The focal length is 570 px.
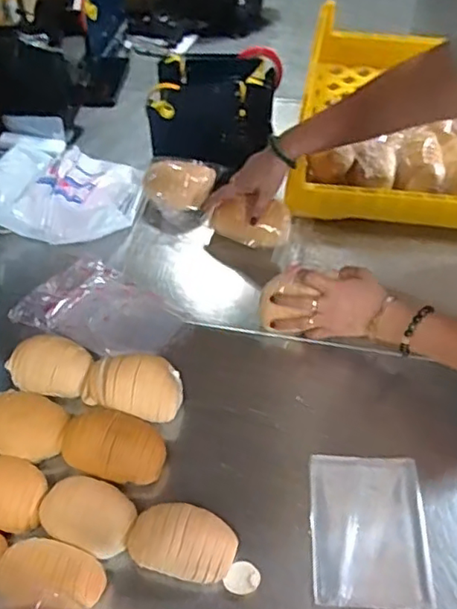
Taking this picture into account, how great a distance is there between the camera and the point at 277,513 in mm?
680

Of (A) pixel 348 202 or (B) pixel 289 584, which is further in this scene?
(A) pixel 348 202

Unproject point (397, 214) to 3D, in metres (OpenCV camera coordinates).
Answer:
(0.259, -0.132, 0.956)

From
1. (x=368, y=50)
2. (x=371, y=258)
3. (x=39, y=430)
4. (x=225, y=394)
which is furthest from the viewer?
(x=368, y=50)

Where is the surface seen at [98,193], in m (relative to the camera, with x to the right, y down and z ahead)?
(-0.226, -0.186, 1.012)

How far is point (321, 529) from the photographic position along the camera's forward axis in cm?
65.8

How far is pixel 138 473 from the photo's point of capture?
67.6cm

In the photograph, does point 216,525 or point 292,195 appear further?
point 292,195

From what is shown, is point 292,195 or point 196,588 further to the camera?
point 292,195

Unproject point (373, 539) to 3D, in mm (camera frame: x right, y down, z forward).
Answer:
(171, 276, 647)

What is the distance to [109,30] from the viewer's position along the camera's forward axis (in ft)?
4.259

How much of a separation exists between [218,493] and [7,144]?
76.6 cm

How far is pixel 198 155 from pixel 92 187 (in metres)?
0.192

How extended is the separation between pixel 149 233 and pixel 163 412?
384 millimetres

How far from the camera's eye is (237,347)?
33.74 inches

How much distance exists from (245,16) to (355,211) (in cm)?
65.3

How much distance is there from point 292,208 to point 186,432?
0.411 meters

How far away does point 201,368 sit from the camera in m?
0.843

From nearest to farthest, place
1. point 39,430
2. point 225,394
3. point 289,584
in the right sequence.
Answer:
point 289,584
point 39,430
point 225,394

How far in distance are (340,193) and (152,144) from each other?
0.352m

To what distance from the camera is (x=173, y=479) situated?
71.7 cm

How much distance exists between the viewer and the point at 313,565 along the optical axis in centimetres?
62.7

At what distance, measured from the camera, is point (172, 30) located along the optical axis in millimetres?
1350
